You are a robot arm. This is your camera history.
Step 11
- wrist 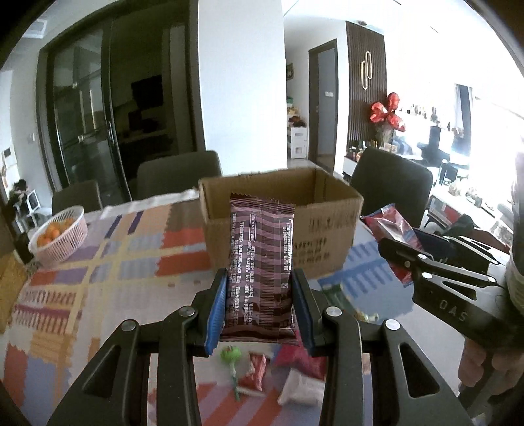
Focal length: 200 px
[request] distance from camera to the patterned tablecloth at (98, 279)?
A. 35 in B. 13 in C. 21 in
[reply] B. 13 in
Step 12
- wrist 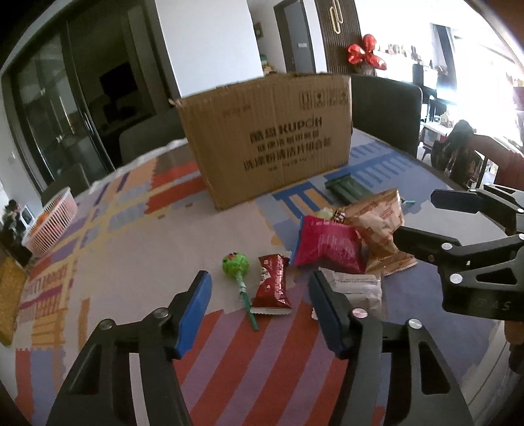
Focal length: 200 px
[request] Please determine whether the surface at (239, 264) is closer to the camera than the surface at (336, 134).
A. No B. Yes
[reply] B. Yes
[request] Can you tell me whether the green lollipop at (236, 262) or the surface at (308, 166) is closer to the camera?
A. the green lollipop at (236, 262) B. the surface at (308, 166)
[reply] A. the green lollipop at (236, 262)
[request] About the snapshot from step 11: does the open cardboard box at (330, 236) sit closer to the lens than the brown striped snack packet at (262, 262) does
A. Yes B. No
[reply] B. No
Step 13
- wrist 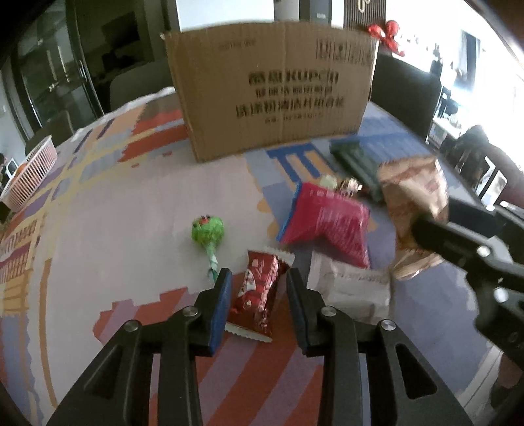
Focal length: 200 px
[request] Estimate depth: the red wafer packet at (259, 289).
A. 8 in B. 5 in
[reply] B. 5 in
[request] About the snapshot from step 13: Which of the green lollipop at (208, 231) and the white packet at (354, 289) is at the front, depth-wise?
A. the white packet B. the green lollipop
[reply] A. the white packet
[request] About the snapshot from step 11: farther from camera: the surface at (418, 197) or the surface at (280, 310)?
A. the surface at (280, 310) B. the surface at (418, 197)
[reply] B. the surface at (418, 197)
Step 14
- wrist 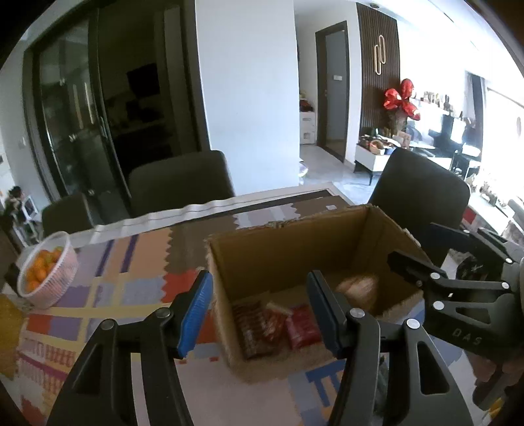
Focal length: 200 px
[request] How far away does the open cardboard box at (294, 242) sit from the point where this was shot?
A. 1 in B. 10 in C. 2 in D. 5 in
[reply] B. 10 in
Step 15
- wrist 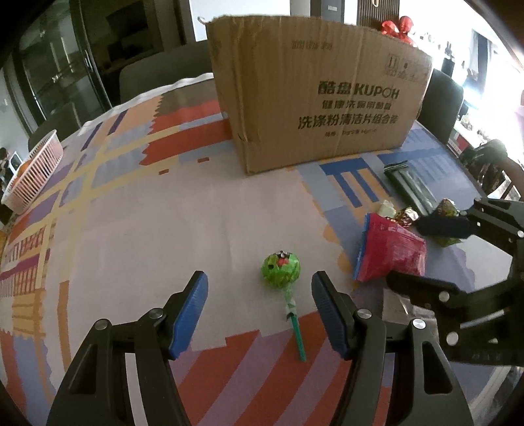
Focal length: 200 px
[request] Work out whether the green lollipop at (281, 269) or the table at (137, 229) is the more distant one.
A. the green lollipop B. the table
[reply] B. the table
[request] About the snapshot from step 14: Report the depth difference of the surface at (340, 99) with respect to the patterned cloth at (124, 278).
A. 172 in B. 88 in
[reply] B. 88 in
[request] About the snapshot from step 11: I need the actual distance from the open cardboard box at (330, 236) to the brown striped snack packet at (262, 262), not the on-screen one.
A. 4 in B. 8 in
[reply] B. 8 in
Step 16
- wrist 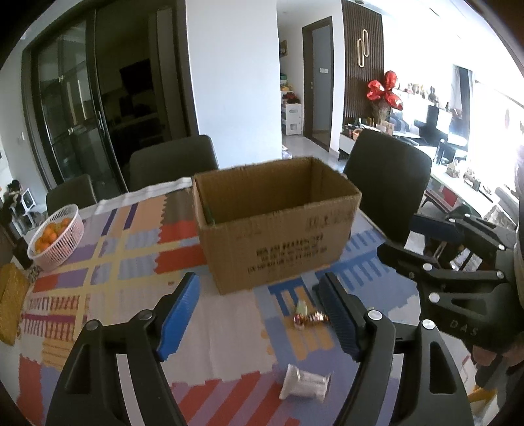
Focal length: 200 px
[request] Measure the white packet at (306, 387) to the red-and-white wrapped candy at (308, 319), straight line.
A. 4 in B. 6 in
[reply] A. 4 in
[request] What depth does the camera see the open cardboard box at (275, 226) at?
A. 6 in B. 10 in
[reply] B. 10 in
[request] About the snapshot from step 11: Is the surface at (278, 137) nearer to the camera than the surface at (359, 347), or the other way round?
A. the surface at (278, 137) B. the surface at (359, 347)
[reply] B. the surface at (359, 347)
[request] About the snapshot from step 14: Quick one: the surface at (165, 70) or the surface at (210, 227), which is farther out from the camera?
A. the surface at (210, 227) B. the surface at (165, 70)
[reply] B. the surface at (165, 70)
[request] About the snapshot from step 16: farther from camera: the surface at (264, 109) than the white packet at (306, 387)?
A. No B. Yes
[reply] B. Yes
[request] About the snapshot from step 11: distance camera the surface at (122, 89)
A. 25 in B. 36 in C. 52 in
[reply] C. 52 in
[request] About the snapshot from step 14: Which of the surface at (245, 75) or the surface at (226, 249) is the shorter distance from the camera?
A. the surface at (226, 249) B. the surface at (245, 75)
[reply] A. the surface at (226, 249)
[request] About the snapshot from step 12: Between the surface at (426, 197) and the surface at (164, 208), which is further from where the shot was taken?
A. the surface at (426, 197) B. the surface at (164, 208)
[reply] B. the surface at (164, 208)
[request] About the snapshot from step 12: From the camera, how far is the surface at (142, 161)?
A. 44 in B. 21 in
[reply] B. 21 in
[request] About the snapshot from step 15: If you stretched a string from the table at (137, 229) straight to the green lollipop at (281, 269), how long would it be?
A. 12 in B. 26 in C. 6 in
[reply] C. 6 in
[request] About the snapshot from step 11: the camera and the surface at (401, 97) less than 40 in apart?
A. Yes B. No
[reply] B. No
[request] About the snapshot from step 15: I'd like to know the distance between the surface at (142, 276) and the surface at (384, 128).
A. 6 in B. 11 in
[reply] B. 11 in
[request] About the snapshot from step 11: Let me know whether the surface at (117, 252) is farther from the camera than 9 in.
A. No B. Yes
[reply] B. Yes
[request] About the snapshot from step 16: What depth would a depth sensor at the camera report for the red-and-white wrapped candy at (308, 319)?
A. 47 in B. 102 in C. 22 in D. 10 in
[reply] D. 10 in
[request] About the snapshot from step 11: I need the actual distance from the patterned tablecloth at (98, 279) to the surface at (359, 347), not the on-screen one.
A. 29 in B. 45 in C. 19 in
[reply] C. 19 in
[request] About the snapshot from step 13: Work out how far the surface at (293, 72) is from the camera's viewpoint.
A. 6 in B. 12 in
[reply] A. 6 in
